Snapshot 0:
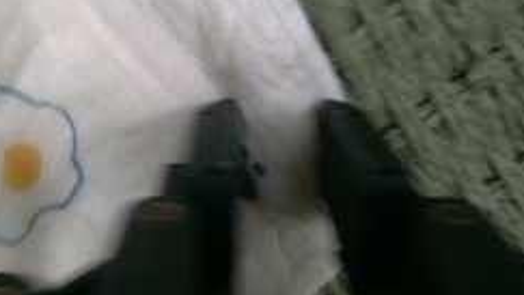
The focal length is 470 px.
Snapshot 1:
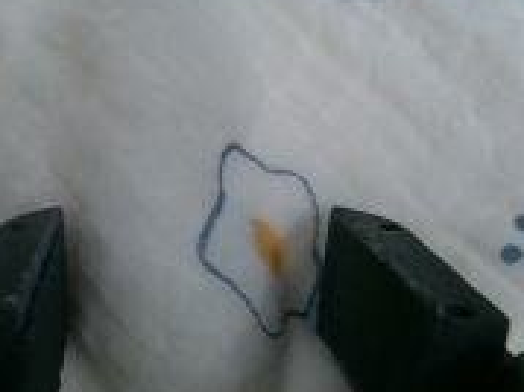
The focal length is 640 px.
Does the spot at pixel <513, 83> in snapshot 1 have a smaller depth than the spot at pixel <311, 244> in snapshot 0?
no
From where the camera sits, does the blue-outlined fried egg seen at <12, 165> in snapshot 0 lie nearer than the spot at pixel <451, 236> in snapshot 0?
no
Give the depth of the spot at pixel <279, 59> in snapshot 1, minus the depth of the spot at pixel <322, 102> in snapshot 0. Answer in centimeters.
2.4cm
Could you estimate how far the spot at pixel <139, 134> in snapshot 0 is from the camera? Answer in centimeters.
9.5cm
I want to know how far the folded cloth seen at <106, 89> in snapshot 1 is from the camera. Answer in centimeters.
9.6cm
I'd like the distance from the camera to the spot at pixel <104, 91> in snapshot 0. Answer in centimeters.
9.3cm
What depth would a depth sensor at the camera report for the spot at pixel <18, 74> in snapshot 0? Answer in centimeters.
9.1cm
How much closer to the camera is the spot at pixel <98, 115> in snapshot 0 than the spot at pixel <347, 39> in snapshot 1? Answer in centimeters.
3.0cm
